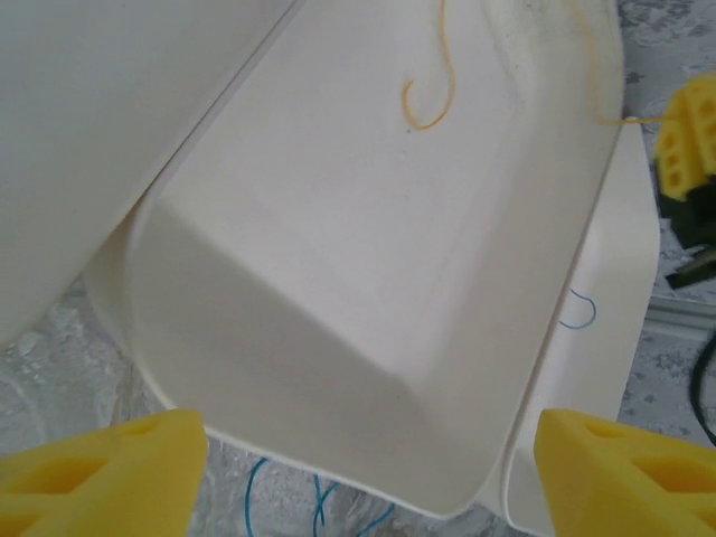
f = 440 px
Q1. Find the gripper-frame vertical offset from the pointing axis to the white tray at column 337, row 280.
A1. Down 44 millimetres

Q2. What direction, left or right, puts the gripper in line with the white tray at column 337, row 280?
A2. Left

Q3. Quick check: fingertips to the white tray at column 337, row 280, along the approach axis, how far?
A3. 158 millimetres

